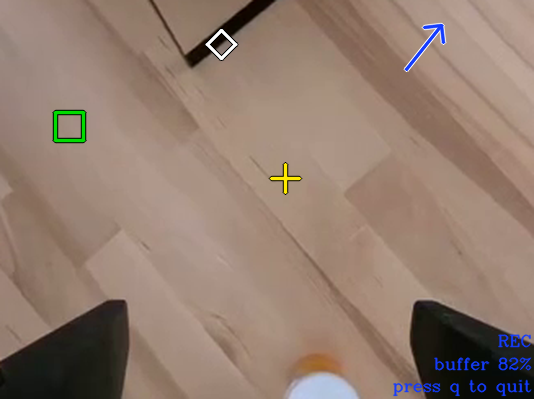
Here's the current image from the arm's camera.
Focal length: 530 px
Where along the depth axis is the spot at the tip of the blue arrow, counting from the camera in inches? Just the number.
15.3
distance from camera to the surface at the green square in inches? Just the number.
15.5
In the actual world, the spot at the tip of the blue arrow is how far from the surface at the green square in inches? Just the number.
11.0
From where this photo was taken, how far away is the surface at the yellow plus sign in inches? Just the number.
15.2
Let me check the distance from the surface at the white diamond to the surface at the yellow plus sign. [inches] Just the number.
4.3
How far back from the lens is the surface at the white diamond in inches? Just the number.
15.5
